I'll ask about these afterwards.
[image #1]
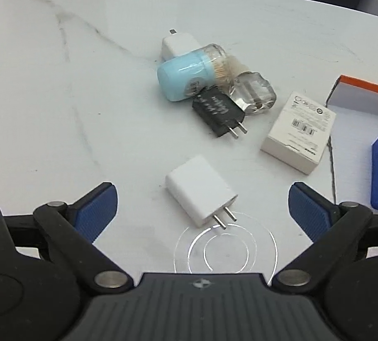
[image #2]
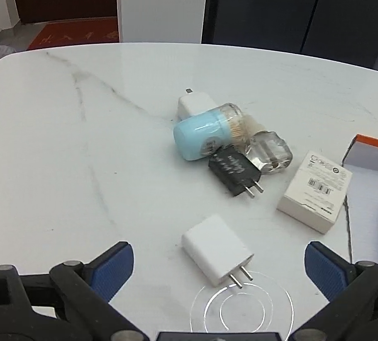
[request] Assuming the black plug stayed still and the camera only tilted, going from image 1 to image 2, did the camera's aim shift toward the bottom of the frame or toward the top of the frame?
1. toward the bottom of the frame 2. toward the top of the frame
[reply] 2
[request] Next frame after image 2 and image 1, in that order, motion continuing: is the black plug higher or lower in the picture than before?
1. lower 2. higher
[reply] 2
